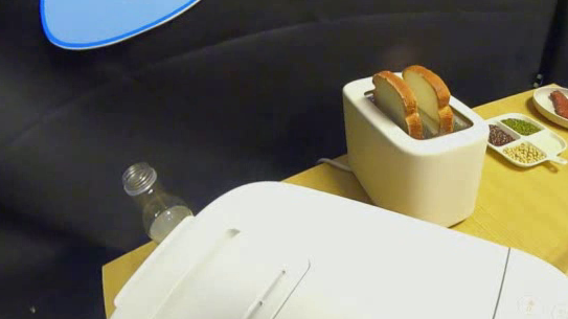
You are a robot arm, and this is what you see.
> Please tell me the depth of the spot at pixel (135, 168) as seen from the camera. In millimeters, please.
Approximately 385 millimeters.
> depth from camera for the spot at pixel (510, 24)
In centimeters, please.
The depth is 69.3 centimeters.
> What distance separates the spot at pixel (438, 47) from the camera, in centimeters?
Approximately 65.8 centimeters.
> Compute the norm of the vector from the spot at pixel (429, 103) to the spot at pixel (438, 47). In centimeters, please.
About 41.2 centimeters apart.
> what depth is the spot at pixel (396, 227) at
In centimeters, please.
About 19.6 centimeters.
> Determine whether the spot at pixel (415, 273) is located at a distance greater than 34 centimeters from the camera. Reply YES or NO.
NO
